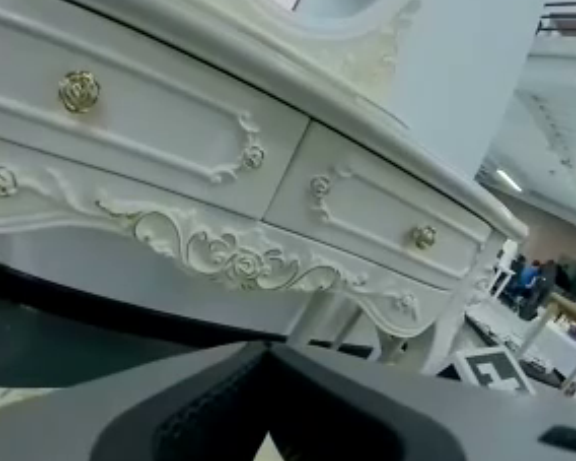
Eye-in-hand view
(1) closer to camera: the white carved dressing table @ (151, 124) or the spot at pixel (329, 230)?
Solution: white carved dressing table @ (151, 124)
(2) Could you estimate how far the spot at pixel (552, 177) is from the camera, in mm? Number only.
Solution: 4967
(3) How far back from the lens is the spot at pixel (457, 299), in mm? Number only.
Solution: 524
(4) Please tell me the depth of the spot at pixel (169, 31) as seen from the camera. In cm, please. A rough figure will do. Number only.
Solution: 20
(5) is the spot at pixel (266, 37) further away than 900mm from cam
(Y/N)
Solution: N
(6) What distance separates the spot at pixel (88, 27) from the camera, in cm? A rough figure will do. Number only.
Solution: 17
